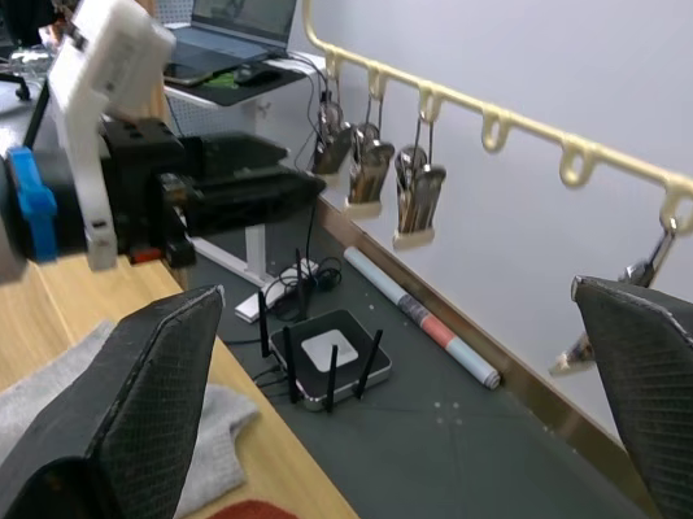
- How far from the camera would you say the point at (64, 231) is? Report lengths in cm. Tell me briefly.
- From the viewpoint of this photo, the point at (64, 231) is 21.7 cm away.
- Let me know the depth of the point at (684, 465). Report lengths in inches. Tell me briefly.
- The camera sees the point at (684, 465) at a depth of 2.9 in.
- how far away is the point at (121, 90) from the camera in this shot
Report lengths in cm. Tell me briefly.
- The point at (121, 90) sits 20.2 cm from the camera.
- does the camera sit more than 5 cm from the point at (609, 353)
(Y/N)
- Y
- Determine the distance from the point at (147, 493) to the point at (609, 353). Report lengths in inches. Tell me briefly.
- The distance of the point at (147, 493) from the point at (609, 353) is about 3.2 in.
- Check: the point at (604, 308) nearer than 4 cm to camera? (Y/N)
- N
